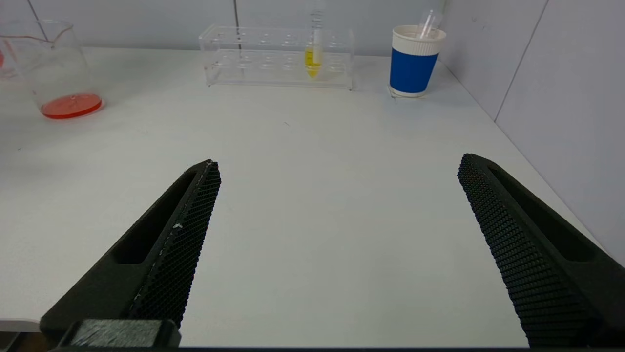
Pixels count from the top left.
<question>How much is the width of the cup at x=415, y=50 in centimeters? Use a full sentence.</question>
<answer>Side to side, the width of the cup at x=415, y=50 is about 6.4 centimeters.</answer>
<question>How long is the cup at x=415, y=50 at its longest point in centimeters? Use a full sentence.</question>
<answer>The maximum extent of the cup at x=415, y=50 is roughly 9.0 centimeters.</answer>
